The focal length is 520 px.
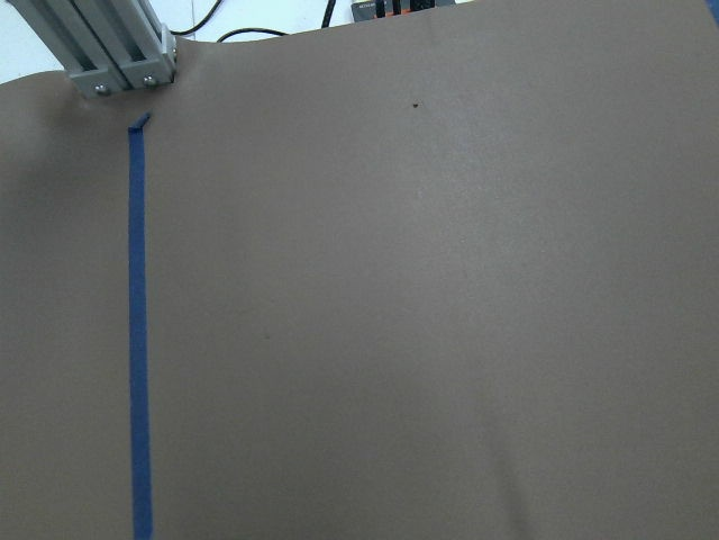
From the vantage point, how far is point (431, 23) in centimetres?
36.6

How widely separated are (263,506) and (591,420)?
0.173 metres

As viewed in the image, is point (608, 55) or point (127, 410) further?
point (608, 55)

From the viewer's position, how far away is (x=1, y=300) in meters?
0.311

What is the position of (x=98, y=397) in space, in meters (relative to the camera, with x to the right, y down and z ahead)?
(-0.145, 0.071, 0.287)

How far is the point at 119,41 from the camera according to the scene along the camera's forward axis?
0.318 m

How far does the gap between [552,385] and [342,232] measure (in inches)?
5.73

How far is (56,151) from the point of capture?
13.66 inches

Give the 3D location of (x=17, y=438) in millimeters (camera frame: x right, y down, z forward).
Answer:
(-187, 92, 281)

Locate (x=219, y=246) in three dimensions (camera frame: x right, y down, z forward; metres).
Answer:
(-0.086, -0.013, 0.315)

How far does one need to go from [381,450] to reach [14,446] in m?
0.199

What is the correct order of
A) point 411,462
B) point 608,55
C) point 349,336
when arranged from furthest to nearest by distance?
point 608,55, point 349,336, point 411,462

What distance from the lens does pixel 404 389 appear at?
27.9 cm

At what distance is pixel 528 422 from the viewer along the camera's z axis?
26.9 cm

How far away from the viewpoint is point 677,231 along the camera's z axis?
0.986ft

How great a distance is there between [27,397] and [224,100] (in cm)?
21.8

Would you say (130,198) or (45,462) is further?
(130,198)

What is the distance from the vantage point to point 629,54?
1.136ft

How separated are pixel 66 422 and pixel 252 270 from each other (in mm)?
129

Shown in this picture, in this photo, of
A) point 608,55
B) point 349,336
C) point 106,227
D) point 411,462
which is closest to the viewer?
point 411,462

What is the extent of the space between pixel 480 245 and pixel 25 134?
313mm

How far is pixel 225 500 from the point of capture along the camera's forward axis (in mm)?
264
